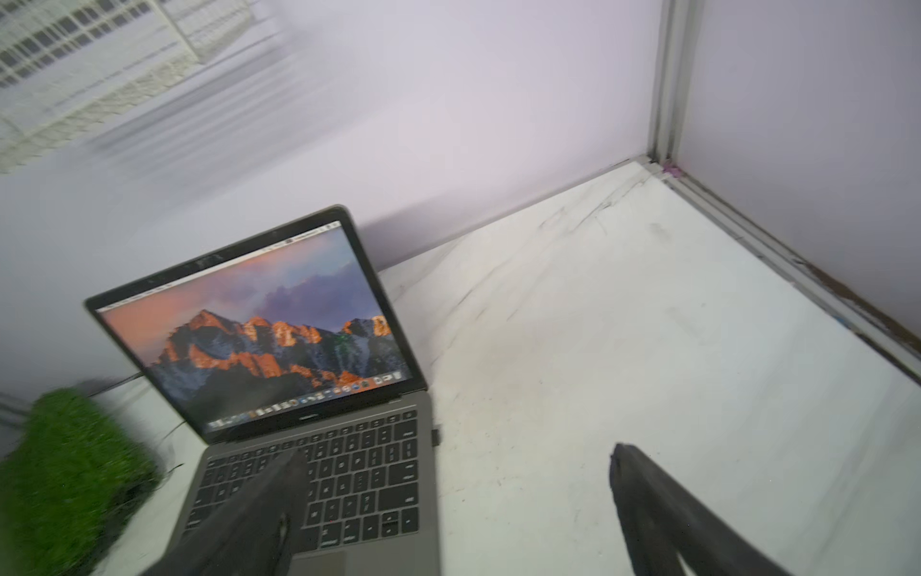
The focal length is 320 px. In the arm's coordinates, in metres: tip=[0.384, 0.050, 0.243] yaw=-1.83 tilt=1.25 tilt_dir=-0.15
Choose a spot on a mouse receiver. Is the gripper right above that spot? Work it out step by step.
Mouse receiver: at (435, 435)
Going straight down, the gripper lands at: (548, 558)
Gap right in the picture ~ -0.095 m
Gap up in the picture ~ 0.092 m
Picture right, in the arm's axes = (cos(yaw), sin(yaw)) = (cos(-1.83), sin(-1.83)) = (-0.256, -0.967)
Picture up, in the arm's axes = (-sin(yaw), cos(yaw)) = (0.967, -0.256)
Move = gap right * picture right + gap up * picture up = -0.095 * (-0.256, -0.967) + 0.092 * (0.967, -0.256) = (0.113, 0.068) m
New position = tip + move = (0.384, 0.050) + (0.113, 0.068) = (0.497, 0.118) m
Length of the move = sqrt(0.113**2 + 0.068**2) = 0.132 m
Lined up (within 0.02 m)? 0.132 >= 0.02, so no
